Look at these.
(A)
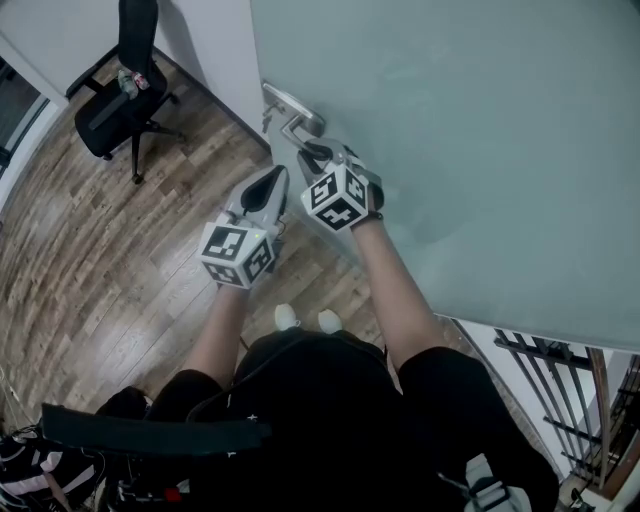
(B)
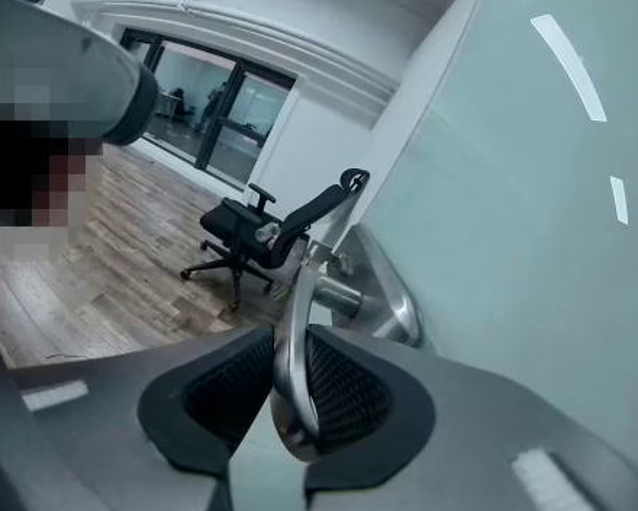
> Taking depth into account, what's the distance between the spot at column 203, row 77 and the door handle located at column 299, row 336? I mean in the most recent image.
approximately 3.59 meters
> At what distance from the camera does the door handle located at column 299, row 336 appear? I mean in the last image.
approximately 0.10 meters
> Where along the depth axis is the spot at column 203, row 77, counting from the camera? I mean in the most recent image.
approximately 2.18 meters
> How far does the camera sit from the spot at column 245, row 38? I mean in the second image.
approximately 1.69 meters
